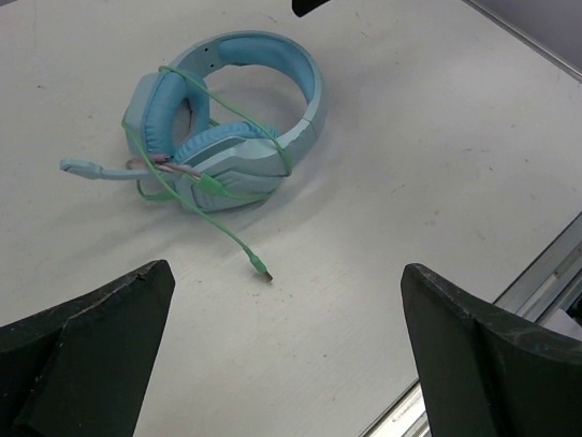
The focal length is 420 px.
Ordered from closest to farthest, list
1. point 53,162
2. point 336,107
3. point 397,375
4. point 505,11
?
1. point 397,375
2. point 53,162
3. point 336,107
4. point 505,11

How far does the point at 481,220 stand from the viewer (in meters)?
0.47

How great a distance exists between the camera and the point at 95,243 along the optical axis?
427 mm

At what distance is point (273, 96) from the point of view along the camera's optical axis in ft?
1.76

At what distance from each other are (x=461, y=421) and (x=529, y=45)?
68.6cm

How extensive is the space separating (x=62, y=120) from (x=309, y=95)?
11.59 inches

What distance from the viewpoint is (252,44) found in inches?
18.23

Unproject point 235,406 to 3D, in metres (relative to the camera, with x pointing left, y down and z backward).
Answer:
(0.048, 0.163, -0.362)

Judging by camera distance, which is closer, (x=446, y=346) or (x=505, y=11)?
(x=446, y=346)

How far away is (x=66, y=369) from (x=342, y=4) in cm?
66.0

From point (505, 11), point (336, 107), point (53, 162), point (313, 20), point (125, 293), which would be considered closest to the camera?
point (125, 293)

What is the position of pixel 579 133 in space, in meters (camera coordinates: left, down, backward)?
(-0.376, -0.111, -0.536)

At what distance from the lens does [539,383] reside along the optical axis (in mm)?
63

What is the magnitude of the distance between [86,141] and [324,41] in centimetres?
33.9

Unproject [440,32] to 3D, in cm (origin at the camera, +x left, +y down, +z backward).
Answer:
(-22.0, -27.3, -61.4)

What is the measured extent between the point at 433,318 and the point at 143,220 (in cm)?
38.2

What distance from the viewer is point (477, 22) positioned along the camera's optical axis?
63.0cm

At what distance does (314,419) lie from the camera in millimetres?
361

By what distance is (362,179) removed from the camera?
482 millimetres

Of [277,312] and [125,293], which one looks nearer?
[125,293]

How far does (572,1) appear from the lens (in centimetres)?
59.5

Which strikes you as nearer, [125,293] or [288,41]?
[125,293]

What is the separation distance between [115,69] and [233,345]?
384 mm
